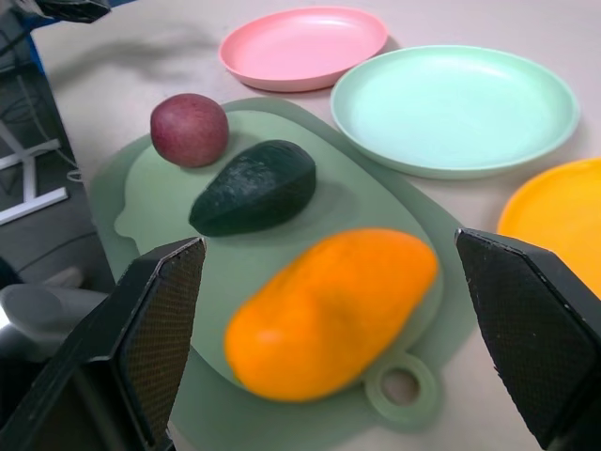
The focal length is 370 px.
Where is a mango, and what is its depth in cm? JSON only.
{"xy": [330, 310], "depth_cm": 15.6}
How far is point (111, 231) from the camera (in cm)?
28.0
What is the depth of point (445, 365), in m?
0.184
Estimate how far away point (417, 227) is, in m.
0.243
